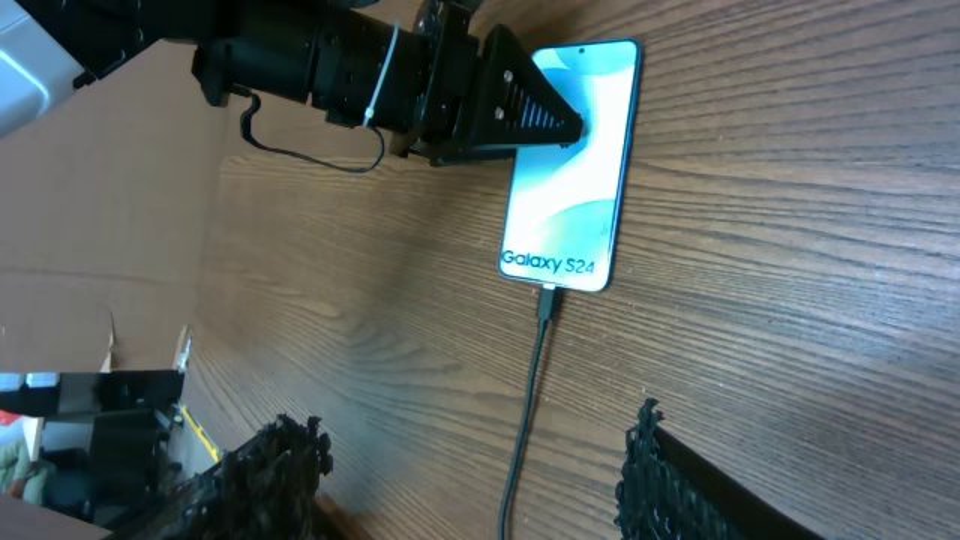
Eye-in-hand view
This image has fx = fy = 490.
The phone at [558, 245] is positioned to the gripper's right.
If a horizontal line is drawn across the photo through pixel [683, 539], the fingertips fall above it.
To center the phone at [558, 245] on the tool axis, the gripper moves 2.1 in to the right and 1.9 in down.
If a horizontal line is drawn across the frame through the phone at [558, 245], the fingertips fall below it.
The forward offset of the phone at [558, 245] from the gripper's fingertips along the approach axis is 9.0 in.
